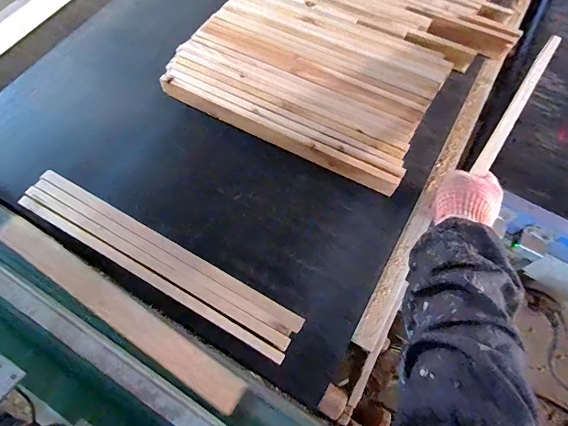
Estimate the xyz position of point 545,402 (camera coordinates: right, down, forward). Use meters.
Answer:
(0.991, 0.717, 1.351)

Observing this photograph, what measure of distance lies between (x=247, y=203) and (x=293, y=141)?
0.460 feet

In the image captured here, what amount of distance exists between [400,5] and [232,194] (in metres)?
0.569

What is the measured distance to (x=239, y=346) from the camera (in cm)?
57.7

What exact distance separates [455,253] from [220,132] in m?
0.460

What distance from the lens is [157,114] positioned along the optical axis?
0.718m

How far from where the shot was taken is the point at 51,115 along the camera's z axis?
0.698 meters

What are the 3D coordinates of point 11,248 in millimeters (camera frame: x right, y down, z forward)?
(-453, 60, 565)

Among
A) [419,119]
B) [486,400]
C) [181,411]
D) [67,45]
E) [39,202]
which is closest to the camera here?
[486,400]

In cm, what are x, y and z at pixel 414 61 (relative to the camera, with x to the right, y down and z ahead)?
(26.5, -30.7, 71.5)

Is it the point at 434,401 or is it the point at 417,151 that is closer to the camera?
the point at 434,401

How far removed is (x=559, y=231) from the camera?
549mm

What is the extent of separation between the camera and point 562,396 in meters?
1.331

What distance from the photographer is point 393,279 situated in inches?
22.62

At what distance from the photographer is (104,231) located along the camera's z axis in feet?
1.758

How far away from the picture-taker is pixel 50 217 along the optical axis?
1.779 feet

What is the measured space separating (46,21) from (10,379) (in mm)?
744

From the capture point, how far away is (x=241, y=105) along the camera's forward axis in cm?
64.7

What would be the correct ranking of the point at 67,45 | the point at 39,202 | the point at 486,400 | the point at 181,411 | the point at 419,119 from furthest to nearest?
the point at 67,45, the point at 419,119, the point at 39,202, the point at 181,411, the point at 486,400

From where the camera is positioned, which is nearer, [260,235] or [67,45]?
[260,235]

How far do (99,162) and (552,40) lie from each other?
0.925m

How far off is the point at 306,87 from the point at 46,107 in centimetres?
52.9

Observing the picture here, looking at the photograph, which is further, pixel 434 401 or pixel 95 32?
pixel 95 32
